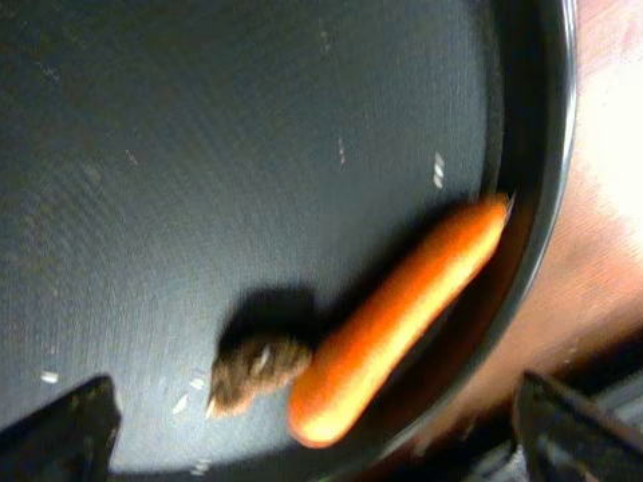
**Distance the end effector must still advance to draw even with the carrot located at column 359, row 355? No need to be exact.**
7 cm

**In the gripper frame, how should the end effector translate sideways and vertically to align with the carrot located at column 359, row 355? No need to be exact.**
Right: 2 cm and down: 5 cm

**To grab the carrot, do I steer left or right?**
Right

